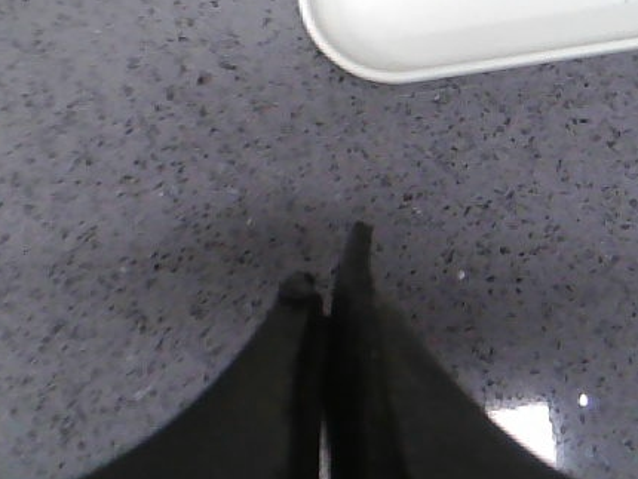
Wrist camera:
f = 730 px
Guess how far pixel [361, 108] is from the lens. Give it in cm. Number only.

26.1

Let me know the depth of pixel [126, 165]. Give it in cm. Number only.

26.7

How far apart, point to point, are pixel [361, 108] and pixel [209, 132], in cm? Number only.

5.6

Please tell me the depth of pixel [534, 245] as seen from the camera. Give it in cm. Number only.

25.4

